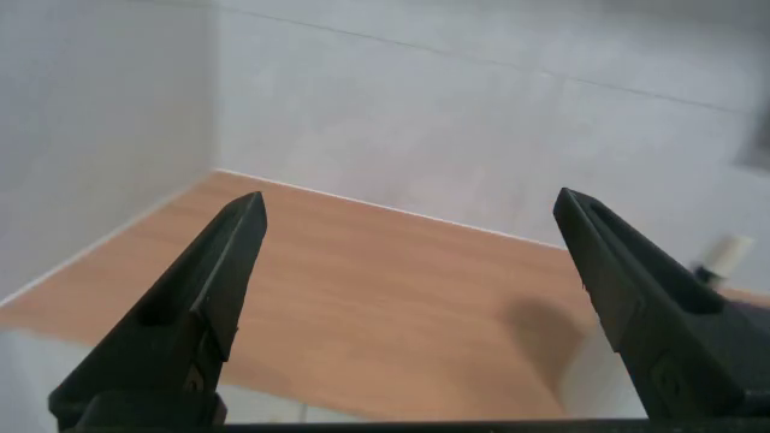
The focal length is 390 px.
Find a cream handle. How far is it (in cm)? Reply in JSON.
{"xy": [726, 254], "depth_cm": 92.5}
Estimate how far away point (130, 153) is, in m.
0.729
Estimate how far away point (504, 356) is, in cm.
64.7
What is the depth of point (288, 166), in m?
1.011
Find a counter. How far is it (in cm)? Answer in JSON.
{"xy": [385, 313], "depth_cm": 68.6}
